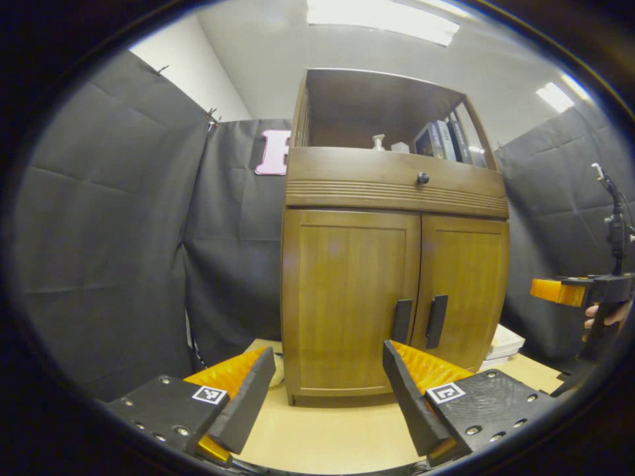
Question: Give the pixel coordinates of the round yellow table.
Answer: No round yellow table visible.

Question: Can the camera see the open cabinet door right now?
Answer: Nope.

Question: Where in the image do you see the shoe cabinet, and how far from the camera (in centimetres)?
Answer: (393, 264), 32.1 cm

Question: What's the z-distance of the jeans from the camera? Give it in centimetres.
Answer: Not in this picture.

